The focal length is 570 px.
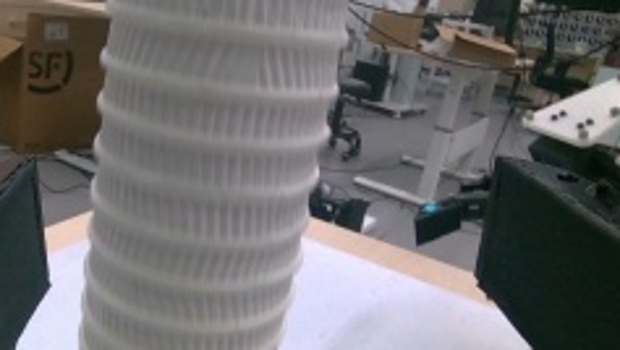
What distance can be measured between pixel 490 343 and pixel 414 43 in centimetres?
235.3

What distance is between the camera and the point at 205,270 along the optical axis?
0.172 metres

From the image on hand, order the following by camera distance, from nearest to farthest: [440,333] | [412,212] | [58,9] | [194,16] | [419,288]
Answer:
[194,16]
[440,333]
[419,288]
[58,9]
[412,212]

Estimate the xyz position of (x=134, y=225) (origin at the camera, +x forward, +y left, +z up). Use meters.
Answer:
(0.168, 0.054, -0.016)

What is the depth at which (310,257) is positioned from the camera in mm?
650

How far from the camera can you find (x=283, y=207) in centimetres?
17.8

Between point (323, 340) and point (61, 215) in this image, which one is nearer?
point (323, 340)

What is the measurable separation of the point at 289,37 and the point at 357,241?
1.912 ft

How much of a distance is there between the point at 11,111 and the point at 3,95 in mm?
104

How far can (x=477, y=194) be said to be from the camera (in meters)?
0.455

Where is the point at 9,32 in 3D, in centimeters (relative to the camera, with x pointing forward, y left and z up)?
(259.7, 147.4, 70.7)

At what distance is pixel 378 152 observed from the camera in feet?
11.687

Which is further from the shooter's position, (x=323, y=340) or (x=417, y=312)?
(x=417, y=312)

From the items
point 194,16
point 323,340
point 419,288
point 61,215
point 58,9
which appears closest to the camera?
point 194,16

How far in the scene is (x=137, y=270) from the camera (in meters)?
0.171

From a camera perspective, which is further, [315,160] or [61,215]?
[61,215]

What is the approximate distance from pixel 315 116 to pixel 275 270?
2.04 inches

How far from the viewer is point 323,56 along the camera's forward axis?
0.169 metres

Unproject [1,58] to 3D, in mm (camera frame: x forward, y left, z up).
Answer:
(2350, 1373, 524)

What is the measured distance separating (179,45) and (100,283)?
8.5 cm

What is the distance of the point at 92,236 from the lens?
0.183 metres

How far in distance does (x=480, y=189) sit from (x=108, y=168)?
1.148 feet

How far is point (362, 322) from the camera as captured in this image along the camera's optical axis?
54.1cm
